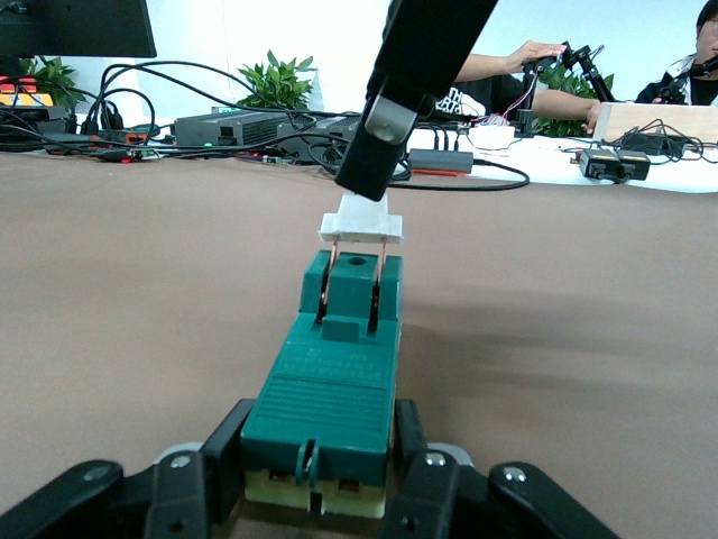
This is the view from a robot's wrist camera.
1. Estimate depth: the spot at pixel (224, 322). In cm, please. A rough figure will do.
Roughly 24 cm.
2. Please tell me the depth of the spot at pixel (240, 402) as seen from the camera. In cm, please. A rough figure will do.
Estimated at 15 cm.
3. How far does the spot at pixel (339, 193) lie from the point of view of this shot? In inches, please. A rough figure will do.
That's 20 in.
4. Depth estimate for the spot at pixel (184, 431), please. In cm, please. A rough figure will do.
That's 17 cm.
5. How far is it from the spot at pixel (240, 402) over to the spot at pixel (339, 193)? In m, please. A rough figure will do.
It comes to 0.38 m.
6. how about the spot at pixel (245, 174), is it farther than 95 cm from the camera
No.
